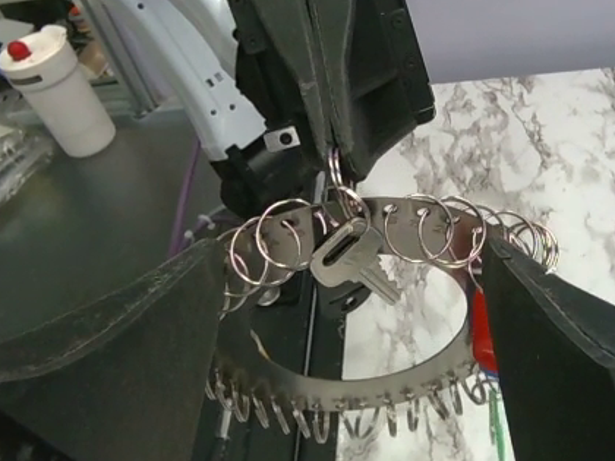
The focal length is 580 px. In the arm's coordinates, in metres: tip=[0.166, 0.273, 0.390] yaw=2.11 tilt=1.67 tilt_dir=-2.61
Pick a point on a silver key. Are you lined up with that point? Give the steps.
Silver key: at (346, 258)
Spot straight below the gripper: (385, 393)
Gap right in the picture ≈ -0.006 m
Gap up in the picture ≈ 0.019 m
Picture right, in the arm's axes = (cos(yaw), sin(yaw)) = (cos(2.11), sin(2.11)) = (-0.513, 0.858)
Picture up, in the arm's axes = (-sin(yaw), cos(yaw)) = (-0.858, -0.513)
Move = gap right * picture right + gap up * picture up = -0.006 * (-0.513, 0.858) + 0.019 * (-0.858, -0.513) = (-0.013, -0.015) m
New position = tip + move = (0.166, 0.273) + (-0.013, -0.015) = (0.153, 0.258) m
Length of the move = sqrt((-0.013)^2 + (-0.015)^2) = 0.01985 m
Lined up (within 0.02 m)? 0.01985 < 0.02, so yes
